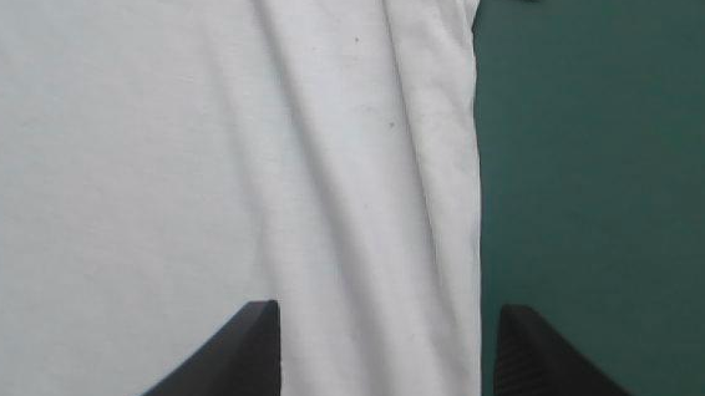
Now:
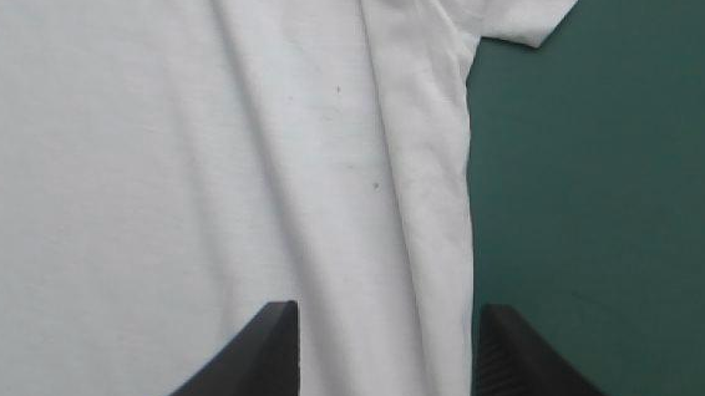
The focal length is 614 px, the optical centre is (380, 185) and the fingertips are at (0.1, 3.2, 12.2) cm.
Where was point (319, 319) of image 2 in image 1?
[343, 241]
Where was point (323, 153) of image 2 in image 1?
[343, 97]
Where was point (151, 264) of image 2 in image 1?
[193, 201]
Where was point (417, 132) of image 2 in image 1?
[428, 72]
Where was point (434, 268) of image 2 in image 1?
[445, 192]
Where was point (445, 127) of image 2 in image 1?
[454, 66]
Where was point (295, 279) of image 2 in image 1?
[321, 209]
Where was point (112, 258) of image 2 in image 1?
[158, 197]
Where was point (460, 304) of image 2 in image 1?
[469, 224]
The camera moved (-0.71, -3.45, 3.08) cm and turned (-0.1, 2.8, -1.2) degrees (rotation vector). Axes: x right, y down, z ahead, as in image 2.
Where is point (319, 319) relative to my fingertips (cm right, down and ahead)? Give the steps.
In image 1: (343, 241)
Lens distortion: small
Without the rotation = (343, 241) rotated by (0.1, -2.8, 1.2) degrees = (312, 239)
Disparity in y = 239 − 319 = -80 px
Pixels from centre = 239 − 185 = 54 px
Depth = (focal length × move down − pixels from centre × move ahead) / disparity = (614 × (-3.45) − 54 × 3.08) / (-80) = (-2118.3 − 166.32) / (-80) = -2284.62 / (-80) = 28.6 cm
Right of the camera = (x − centre x) × depth / focal length = (319 − 380) × 28.6 / 614 = -2.8 cm
Down from the camera = (y − centre y) × depth / focal length = (319 − 185) × 28.6 / 614 = 6.2 cm
Offset = (right, down, depth) − fingertips = (-2.8, 6.2, 28.6) − (0.1, 3.2, 12.2) = (-2.9, 3.0, 16.4) cm
Would closing now pinch that exact spot? no
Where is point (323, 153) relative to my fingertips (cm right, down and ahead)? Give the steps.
In image 1: (343, 97)
Lens distortion: small
Without the rotation = (343, 97) rotated by (0.1, -2.8, 1.2) degrees = (315, 94)
Disparity in y = 94 − 153 = -59 px
Pixels from centre = 94 − 185 = -91 px
Depth = (focal length × move down − pixels from centre × move ahead) / disparity = (614 × (-3.45) − (-91) × 3.08) / (-59) = (-2118.3 − (-280.28)) / (-59) = -1838.02 / (-59) = 31.2 cm
Right of the camera = (x − centre x) × depth / focal length = (323 − 380) × 31.2 / 614 = -2.9 cm
Down from the camera = (y − centre y) × depth / focal length = (153 − 185) × 31.2 / 614 = -1.6 cm
Offset = (right, down, depth) − fingertips = (-2.9, -1.6, 31.2) − (0.1, 3.2, 12.2) = (-3.0, -4.8, 19.0) cm
Would closing now pinch that exact spot? no
